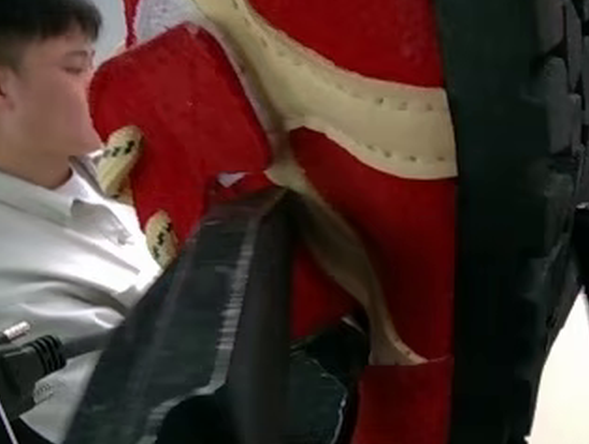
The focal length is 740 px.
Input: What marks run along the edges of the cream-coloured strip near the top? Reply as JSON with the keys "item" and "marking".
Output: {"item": "cream-coloured strip", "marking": "a row of small dark stitch-like marks"}
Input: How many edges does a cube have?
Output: Twelve edges.
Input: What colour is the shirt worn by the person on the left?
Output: The shirt is white.
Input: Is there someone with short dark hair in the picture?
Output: Yes, on the left.
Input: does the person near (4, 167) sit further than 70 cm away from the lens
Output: yes
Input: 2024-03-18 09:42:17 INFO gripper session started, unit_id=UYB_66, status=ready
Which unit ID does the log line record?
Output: The log line records the unit ID UYB_66.
